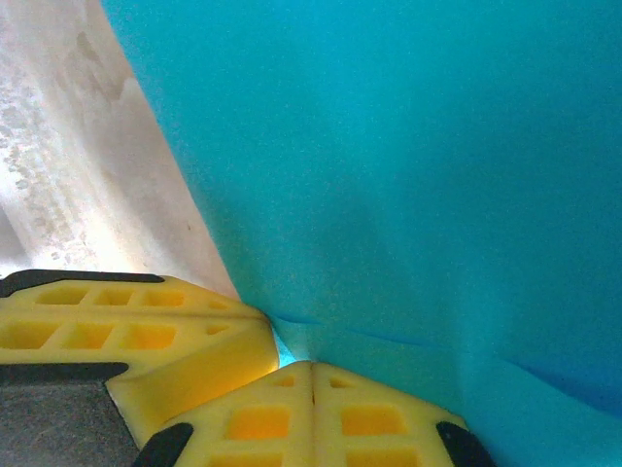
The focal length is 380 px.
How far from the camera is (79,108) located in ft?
0.45

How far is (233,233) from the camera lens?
0.09 metres

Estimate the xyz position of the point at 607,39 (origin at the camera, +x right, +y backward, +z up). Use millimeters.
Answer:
(26, -34, 18)

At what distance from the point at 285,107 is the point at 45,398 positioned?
0.06m

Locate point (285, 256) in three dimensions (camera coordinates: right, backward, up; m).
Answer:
(-0.005, -0.081, -0.004)

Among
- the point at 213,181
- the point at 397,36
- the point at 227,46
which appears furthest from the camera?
the point at 213,181

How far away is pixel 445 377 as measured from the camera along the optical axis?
0.205 feet

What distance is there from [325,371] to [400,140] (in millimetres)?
54

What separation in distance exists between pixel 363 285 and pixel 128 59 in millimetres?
83

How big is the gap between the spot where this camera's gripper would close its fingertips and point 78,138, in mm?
135

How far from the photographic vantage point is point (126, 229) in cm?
15.6

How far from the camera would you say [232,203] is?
0.285 ft

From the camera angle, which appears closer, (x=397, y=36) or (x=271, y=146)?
(x=397, y=36)

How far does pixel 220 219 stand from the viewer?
94 millimetres

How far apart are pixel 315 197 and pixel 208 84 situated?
3.2 centimetres

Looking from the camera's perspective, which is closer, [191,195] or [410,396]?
[410,396]

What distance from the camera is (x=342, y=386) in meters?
0.08

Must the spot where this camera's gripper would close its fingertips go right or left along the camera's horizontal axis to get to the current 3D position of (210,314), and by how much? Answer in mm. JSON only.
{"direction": "left", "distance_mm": 25}

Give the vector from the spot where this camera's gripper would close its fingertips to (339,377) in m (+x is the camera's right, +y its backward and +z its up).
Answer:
(0.005, 0.013, 0.006)

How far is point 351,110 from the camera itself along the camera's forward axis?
0.05m

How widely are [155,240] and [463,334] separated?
113mm

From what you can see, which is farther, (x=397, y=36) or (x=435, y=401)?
(x=435, y=401)

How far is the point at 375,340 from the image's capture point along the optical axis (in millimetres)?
71

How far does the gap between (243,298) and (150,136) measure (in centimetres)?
5.2

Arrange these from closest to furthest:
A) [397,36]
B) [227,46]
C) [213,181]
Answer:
[397,36], [227,46], [213,181]

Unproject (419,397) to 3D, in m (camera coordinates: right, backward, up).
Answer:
(0.020, -0.071, -0.030)

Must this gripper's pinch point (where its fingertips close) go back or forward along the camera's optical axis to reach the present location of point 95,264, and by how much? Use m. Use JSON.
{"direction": "forward", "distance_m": 0.135}
